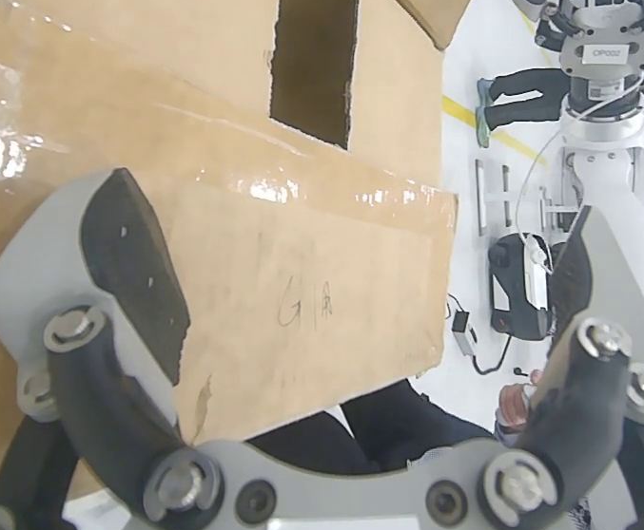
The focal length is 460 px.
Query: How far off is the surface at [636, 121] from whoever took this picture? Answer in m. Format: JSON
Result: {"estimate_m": 0.376}
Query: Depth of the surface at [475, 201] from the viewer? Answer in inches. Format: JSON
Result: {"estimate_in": 111.0}
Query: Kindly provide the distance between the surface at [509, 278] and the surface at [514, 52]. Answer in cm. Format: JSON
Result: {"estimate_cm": 224.5}
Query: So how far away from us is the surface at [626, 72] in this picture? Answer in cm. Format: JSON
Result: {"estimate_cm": 34.6}
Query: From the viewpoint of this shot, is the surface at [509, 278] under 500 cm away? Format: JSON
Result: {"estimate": true}
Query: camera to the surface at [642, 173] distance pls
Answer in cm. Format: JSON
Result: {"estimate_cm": 39.6}
